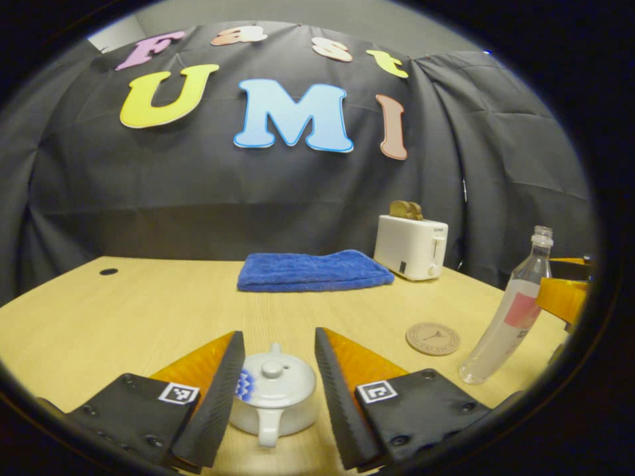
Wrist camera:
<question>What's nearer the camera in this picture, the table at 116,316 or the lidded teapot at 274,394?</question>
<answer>The lidded teapot</answer>
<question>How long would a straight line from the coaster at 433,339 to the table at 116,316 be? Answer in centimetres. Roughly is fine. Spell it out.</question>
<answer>Fifty-one centimetres</answer>
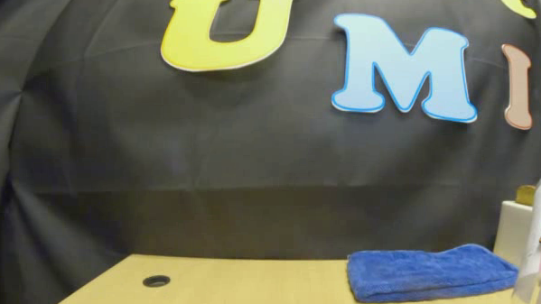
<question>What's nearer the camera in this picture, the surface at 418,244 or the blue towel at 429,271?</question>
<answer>The blue towel at 429,271</answer>
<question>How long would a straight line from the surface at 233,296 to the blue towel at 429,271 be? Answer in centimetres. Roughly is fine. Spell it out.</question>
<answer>Thirty-eight centimetres</answer>
